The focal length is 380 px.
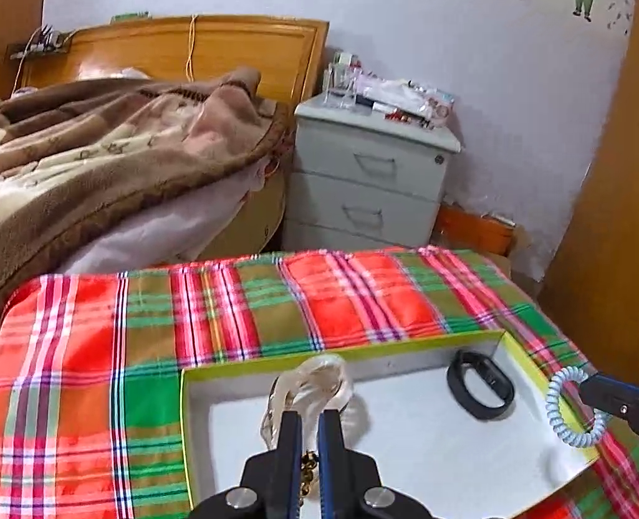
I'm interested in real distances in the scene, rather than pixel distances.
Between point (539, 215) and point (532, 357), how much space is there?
1191 mm

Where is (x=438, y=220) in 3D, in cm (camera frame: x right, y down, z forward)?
(37.3, -13.1, 116.8)

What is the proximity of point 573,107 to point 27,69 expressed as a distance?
7.636ft

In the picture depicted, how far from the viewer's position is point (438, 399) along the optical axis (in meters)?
0.275

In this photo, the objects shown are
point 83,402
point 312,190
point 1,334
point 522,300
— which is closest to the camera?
point 83,402

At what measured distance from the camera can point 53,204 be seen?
41.8 centimetres

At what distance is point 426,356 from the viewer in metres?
0.296

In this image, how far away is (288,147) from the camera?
0.947 meters

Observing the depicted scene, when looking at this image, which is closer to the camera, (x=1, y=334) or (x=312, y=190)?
(x=1, y=334)

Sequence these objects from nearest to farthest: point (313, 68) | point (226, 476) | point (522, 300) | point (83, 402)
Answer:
point (226, 476)
point (83, 402)
point (522, 300)
point (313, 68)

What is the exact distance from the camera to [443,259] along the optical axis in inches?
18.76

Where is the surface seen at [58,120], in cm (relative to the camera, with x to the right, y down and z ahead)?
(-76.8, -45.8, 91.2)

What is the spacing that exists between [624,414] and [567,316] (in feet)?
4.113

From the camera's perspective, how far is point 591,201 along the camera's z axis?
113.2cm

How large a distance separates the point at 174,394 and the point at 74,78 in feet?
5.576

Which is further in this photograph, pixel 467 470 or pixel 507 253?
pixel 507 253

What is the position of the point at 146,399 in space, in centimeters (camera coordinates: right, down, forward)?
(-12.1, 9.4, 23.4)

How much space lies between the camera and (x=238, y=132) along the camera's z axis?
2.617 feet

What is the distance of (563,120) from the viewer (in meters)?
1.140

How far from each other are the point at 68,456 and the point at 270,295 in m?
0.218

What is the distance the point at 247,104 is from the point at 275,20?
0.523 metres

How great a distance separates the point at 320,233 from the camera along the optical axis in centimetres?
101.9

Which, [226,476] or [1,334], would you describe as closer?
[226,476]
